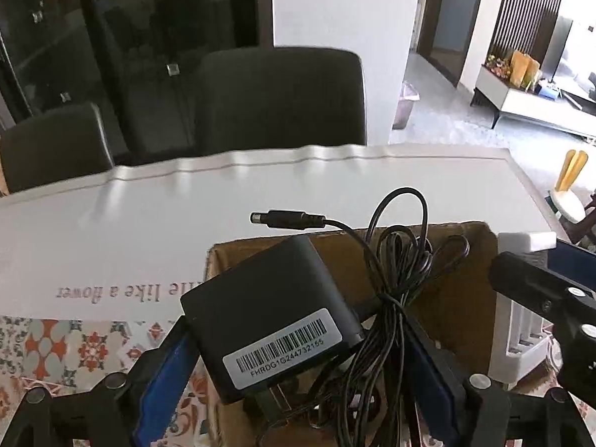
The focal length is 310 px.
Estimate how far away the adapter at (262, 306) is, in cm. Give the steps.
Physical size ≈ 4.1 cm
Endpoints: (240, 262), (296, 373)
Size in the image = sqrt((296 - 240)^2 + (373 - 262)^2) = 124 px
Depth = focal length * physical size / size in the image = 310 * 4.1 / 124 = 10.2 cm
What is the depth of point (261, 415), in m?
0.256
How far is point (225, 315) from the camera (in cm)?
9.7
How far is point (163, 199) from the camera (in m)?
0.456
